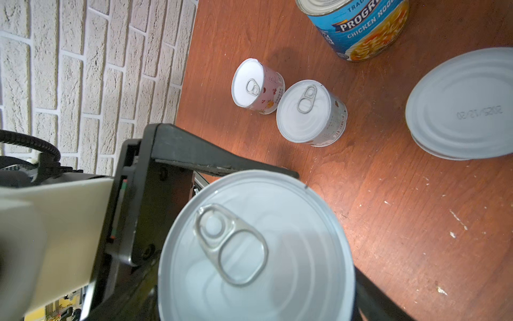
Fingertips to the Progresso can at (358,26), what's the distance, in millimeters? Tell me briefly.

approx 220 mm

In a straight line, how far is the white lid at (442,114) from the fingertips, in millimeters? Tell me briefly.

About 187 mm straight-line.

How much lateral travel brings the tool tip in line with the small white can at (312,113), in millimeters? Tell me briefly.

I'd say 85 mm right.

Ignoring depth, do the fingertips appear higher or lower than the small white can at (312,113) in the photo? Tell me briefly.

In the photo, the fingertips appear lower than the small white can at (312,113).

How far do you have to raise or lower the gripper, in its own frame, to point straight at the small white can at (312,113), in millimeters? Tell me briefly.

Shift 32 mm up to line up.

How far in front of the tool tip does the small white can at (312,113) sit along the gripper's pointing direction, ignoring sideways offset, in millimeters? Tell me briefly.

Close to 159 mm.

